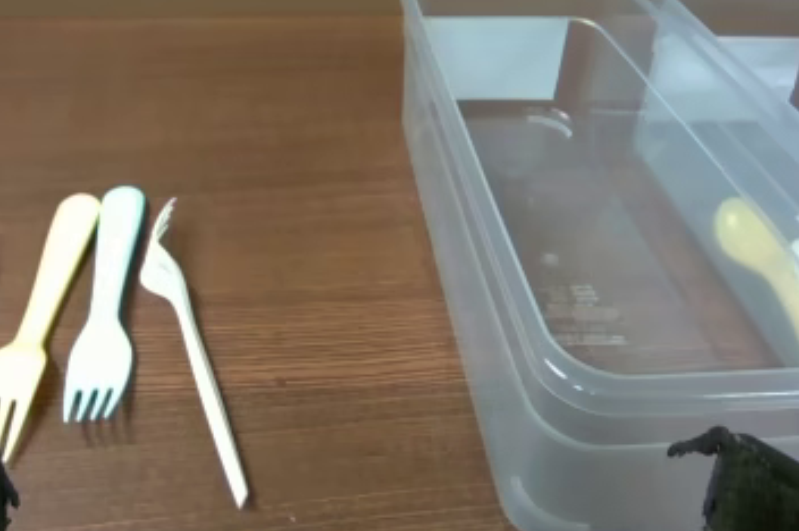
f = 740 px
If this photo were printed on clear film and viewed from the back, would the white plastic fork at pixel (98, 366) be on the right or left of the yellow spoon at pixel (750, 239)?
Right.

If someone said the camera shows the yellow spoon at pixel (750, 239) on the gripper's right, would you disagree or agree?
Agree.

